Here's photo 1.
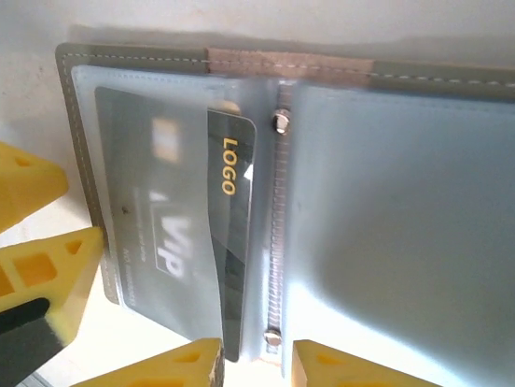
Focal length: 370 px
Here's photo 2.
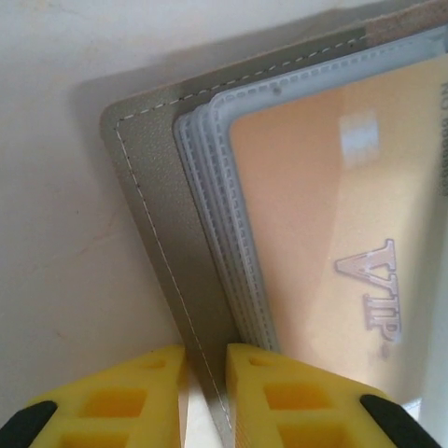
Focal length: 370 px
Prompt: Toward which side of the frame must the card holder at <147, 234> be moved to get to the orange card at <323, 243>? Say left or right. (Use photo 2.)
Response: Right.

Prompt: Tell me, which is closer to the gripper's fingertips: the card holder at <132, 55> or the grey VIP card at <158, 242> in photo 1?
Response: The grey VIP card.

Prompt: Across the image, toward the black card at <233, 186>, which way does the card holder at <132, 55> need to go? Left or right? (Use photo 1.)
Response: Right.

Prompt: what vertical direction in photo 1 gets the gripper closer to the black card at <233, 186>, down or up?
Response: Up.

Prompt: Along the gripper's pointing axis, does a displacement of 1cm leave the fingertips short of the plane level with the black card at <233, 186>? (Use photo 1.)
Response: Yes.

